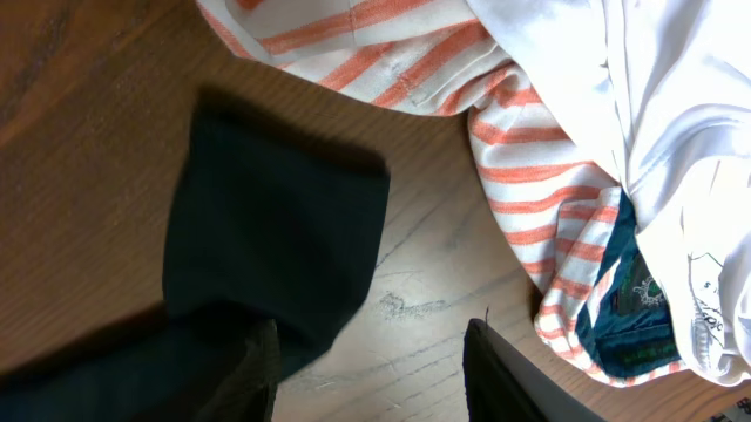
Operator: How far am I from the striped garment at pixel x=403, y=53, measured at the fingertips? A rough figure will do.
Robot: 13 centimeters
